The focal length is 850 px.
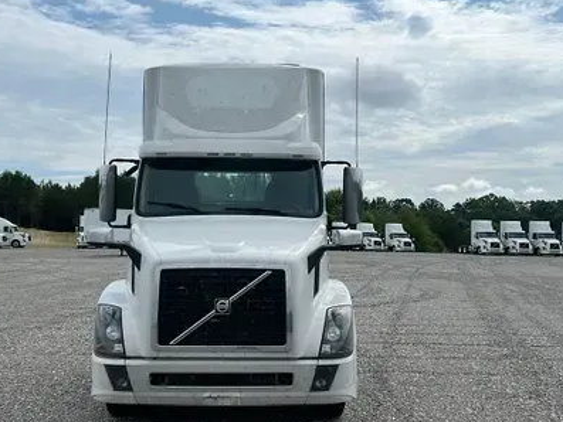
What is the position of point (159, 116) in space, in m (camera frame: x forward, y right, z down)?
(8.54, -1.24, -0.96)

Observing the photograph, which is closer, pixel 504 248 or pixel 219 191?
pixel 219 191

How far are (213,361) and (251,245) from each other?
1.04 m

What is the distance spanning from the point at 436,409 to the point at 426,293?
44.2 ft

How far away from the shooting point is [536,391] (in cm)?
941

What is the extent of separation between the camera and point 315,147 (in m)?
8.25

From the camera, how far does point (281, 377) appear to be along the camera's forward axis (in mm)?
6926

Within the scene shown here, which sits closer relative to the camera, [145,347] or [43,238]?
[145,347]

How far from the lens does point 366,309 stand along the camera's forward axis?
17.5m

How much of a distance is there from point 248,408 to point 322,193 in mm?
2240

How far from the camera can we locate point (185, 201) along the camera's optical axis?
805 centimetres

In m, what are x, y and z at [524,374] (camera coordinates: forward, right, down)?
(10.41, 2.96, 2.00)

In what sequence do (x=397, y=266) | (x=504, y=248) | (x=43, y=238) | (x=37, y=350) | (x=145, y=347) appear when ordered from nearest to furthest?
(x=145, y=347)
(x=37, y=350)
(x=397, y=266)
(x=504, y=248)
(x=43, y=238)

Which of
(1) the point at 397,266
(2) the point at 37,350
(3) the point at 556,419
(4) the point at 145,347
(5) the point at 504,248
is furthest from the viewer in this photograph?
(5) the point at 504,248

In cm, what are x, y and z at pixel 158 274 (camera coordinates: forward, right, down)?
(695, -102, 52)

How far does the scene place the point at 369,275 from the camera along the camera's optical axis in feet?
94.8

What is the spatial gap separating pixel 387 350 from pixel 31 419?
5745 millimetres

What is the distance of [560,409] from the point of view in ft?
28.0

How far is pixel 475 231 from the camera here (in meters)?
58.8

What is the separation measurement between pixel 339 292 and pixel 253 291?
3.78ft

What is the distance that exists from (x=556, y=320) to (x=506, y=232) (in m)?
43.5

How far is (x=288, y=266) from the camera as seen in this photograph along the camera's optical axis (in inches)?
276

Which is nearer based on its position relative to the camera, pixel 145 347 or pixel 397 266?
pixel 145 347
